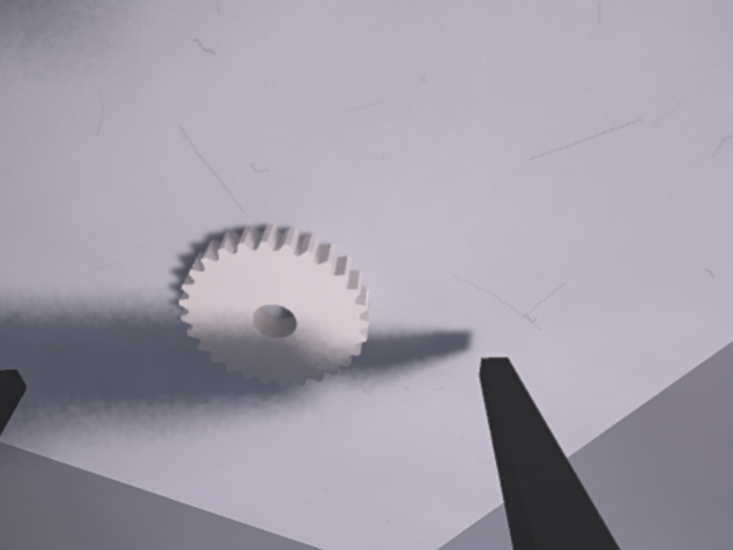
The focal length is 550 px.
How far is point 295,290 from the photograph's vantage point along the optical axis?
0.400 ft

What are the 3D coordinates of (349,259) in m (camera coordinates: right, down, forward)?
(-0.004, -0.003, 0.124)

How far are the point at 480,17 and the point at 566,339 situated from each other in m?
0.08

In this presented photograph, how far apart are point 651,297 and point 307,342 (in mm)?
82

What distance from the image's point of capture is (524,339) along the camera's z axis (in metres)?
0.14

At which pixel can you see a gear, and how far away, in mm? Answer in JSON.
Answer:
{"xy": [283, 281], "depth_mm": 121}

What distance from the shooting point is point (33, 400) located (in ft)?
0.53

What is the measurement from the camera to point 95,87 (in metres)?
0.11

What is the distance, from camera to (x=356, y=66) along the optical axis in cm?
10.0

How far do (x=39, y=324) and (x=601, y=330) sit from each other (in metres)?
0.14

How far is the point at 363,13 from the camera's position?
9.5cm

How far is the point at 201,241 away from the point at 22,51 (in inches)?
1.85

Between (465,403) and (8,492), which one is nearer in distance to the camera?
(465,403)

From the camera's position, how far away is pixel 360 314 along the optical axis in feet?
0.42

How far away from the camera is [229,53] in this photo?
10.0 centimetres

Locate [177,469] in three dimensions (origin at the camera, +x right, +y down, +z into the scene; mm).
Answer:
(-61, 63, 177)
